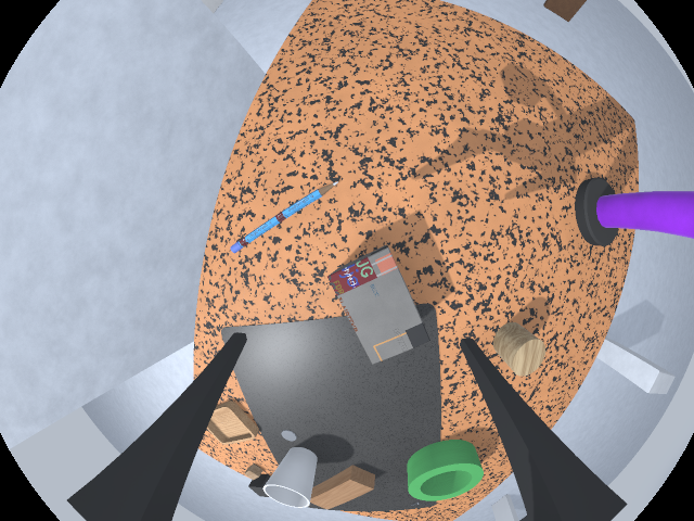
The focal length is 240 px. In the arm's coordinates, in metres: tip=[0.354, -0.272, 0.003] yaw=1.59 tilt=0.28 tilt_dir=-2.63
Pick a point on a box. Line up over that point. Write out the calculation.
Box: pixel (378, 305)
Where the gripper would land: (368, 293)
Offset right in the image ≈ 0.009 m
Offset up in the image ≈ -0.010 m
Image right, in the arm's axes = (cos(yaw), sin(yaw)) = (cos(1.59), sin(1.59)) = (-0.019, 1.000)
Image up, in the arm's axes = (-sin(yaw), cos(yaw)) = (-1.000, -0.019)
Move = offset right × image right + offset up × image up = 0.009 × (-0.019, 1.000) + (-0.010) × (-1.000, -0.019) = (0.010, 0.009) m
Goal = tip + move = (0.354, -0.272) + (0.010, 0.009) = (0.364, -0.263) m
Length of the move = √(0.010² + 0.009²) = 0.013 m
Lined up before moving (within 0.02 m)? 0.013 < 0.02, so yes
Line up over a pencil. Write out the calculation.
Pencil: pixel (281, 217)
Where the gripper would land: (368, 293)
Offset right in the image ≈ -0.098 m
Offset up in the image ≈ 0.063 m
Image right, in the arm's axes = (cos(yaw), sin(yaw)) = (cos(1.59), sin(1.59)) = (-0.019, 1.000)
Image up, in the arm's axes = (-sin(yaw), cos(yaw)) = (-1.000, -0.019)
Move = offset right × image right + offset up × image up = -0.098 × (-0.019, 1.000) + 0.063 × (-1.000, -0.019) = (-0.061, -0.099) m
Goal = tip + move = (0.354, -0.272) + (-0.061, -0.099) = (0.293, -0.371) m
Length of the move = √((-0.061)² + (-0.099)²) = 0.116 m
Lined up before moving (within 0.02 m)? 0.116 ≥ 0.02, so no
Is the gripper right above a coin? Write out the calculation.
Coin: pixel (288, 435)
Where the gripper would land: (368, 293)
Offset right in the image ≈ -0.106 m
Offset up in the image ≈ -0.250 m
Image right, in the arm's axes = (cos(yaw), sin(yaw)) = (cos(1.59), sin(1.59)) = (-0.019, 1.000)
Image up, in the arm's axes = (-sin(yaw), cos(yaw)) = (-1.000, -0.019)
Move = offset right × image right + offset up × image up = -0.106 × (-0.019, 1.000) + (-0.250) × (-1.000, -0.019) = (0.252, -0.101) m
Goal = tip + move = (0.354, -0.272) + (0.252, -0.101) = (0.606, -0.373) m
Length of the move = √(0.252² + (-0.101)²) = 0.271 m
Lined up (within 0.02 m)? 0.271 ≥ 0.02, so no
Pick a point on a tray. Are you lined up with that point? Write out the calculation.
Tray: pixel (230, 426)
Where the gripper would land: (368, 293)
Offset right in the image ≈ -0.217 m
Offset up in the image ≈ -0.273 m
Image right, in the arm's axes = (cos(yaw), sin(yaw)) = (cos(1.59), sin(1.59)) = (-0.019, 1.000)
Image up, in the arm's axes = (-sin(yaw), cos(yaw)) = (-1.000, -0.019)
Move = offset right × image right + offset up × image up = -0.217 × (-0.019, 1.000) + (-0.273) × (-1.000, -0.019) = (0.277, -0.212) m
Goal = tip + move = (0.354, -0.272) + (0.277, -0.212) = (0.631, -0.484) m
Length of the move = √(0.277² + (-0.212)²) = 0.349 m
Lined up (within 0.02 m)? 0.349 ≥ 0.02, so no
